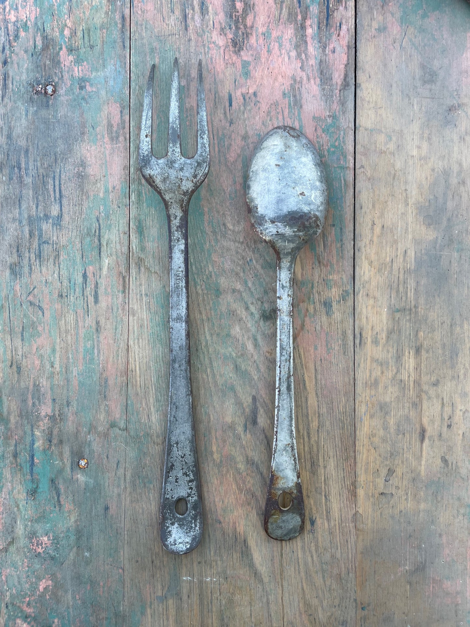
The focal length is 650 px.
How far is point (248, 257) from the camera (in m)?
0.457
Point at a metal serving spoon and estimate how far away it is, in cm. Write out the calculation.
Location: (287, 232)
Edge pixels: (284, 537), (287, 126)
Apparent span = sqrt((287 - 284)**2 + (537 - 126)**2) = 411 px
Physical span ~ 27.5 cm
Distance from the camera = focal length * physical span / apparent span = 650 * 27.5 / 411 = 43.5 cm
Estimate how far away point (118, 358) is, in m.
0.461
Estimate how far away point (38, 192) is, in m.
0.463
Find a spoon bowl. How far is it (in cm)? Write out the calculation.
Location: (286, 190)
Edge pixels: (284, 126), (290, 254)
Apparent span = sqrt((290 - 284)**2 + (254 - 126)**2) = 128 px
Physical span ~ 8.6 cm
Distance from the camera = focal length * physical span / apparent span = 650 * 8.6 / 128 = 43.7 cm
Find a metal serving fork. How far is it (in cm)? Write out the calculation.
Location: (180, 401)
Edge pixels: (176, 59), (183, 552)
Apparent span = sqrt((183 - 176)**2 + (552 - 59)**2) = 493 px
Physical span ~ 33.4 cm
Distance from the camera = focal length * physical span / apparent span = 650 * 33.4 / 493 = 44.0 cm
